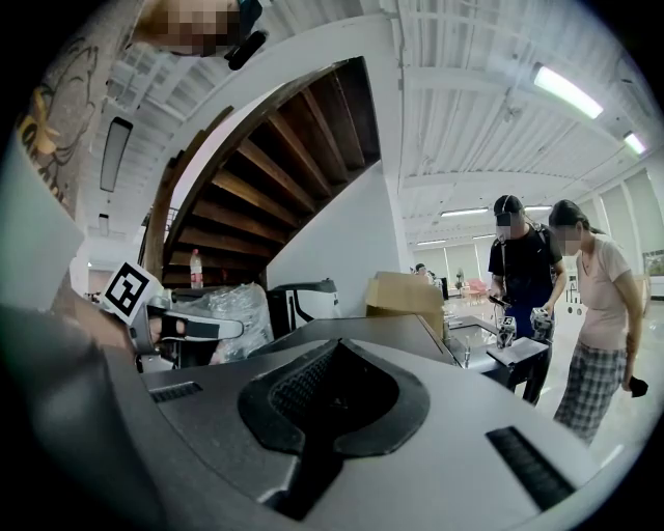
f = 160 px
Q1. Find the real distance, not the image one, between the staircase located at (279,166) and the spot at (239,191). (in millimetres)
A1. 419 mm

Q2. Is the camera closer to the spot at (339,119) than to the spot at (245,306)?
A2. no

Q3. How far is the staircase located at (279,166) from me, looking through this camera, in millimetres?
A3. 1190 mm

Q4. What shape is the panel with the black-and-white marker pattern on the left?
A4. The marker panel is square.

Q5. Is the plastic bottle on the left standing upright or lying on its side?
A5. The bottle is standing upright.

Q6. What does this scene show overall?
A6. This is a wide fisheye view of a bright indoor space with a white ceiling and strip lights. A grey surface with a black fitting fills the foreground, and a staircase with wooden steps rises behind it. Two people stand on the right by some equipment, and part of another person shows at the top left.

